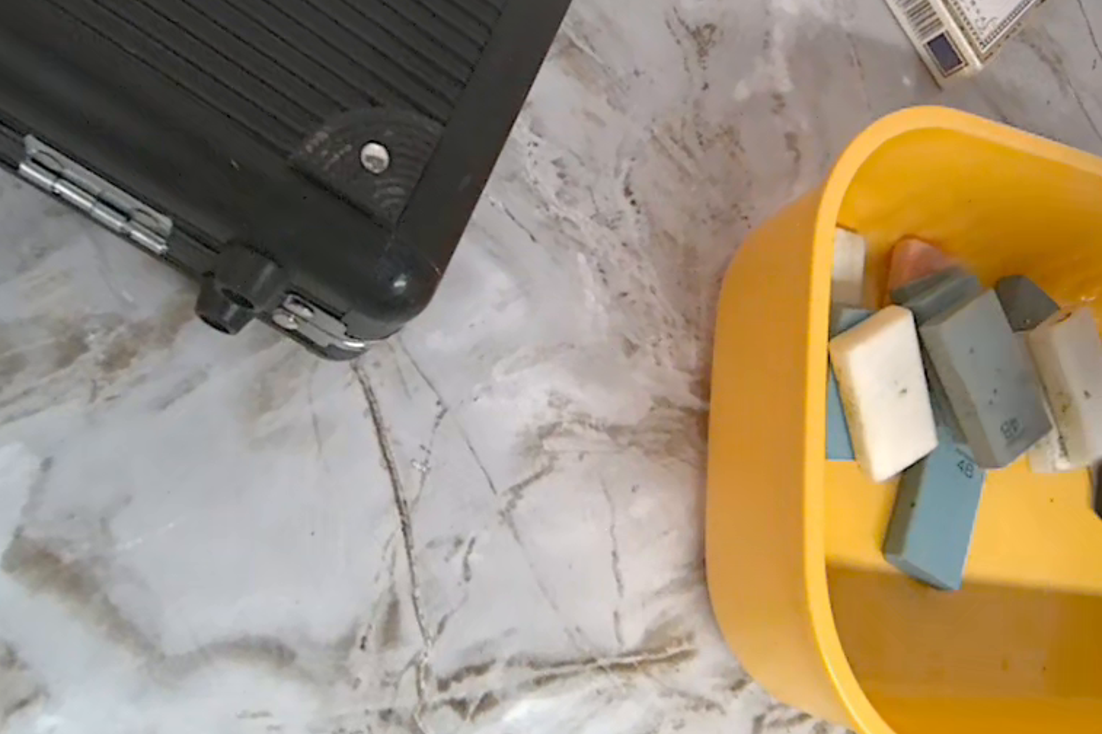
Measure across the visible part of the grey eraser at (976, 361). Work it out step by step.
True size ~ 4.5 cm
Opposite edges: (950, 310), (1022, 451)
Apparent size = sqrt((1022 - 950)**2 + (451 - 310)**2) = 158 px
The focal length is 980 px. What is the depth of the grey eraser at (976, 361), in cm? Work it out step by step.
Depth = focal length * true size / apparent size = 980 * 4.5 / 158 = 27.9 cm
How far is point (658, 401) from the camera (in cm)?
29.1
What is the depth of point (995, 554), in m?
0.33
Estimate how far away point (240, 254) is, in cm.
20.0
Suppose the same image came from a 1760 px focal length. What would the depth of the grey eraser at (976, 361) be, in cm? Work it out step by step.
Depth = focal length * true size / apparent size = 1760 * 4.5 / 158 = 50.1 cm
